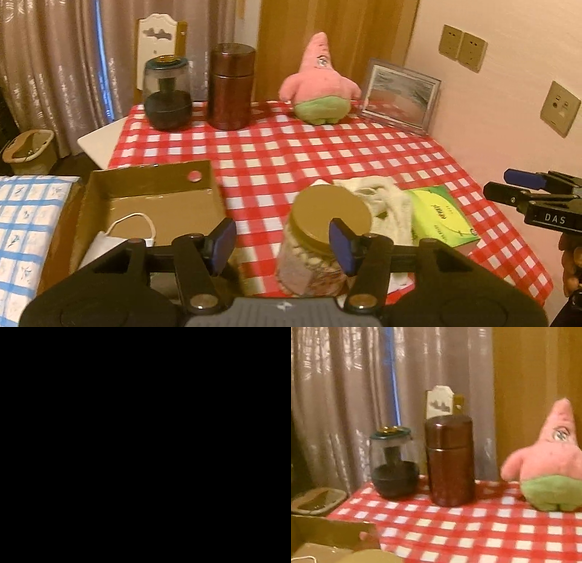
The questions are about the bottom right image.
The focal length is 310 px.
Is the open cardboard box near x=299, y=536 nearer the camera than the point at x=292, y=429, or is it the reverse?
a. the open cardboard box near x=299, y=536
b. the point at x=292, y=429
a. the open cardboard box near x=299, y=536
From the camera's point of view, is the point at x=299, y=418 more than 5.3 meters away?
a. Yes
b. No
b. No
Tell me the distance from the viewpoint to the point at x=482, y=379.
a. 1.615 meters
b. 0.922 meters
a. 1.615 meters
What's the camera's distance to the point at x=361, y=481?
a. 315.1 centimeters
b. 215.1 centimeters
b. 215.1 centimeters
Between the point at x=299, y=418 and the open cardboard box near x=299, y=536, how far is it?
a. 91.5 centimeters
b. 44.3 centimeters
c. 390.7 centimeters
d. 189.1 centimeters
d. 189.1 centimeters
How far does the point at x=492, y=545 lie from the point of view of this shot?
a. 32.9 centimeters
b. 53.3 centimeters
b. 53.3 centimeters
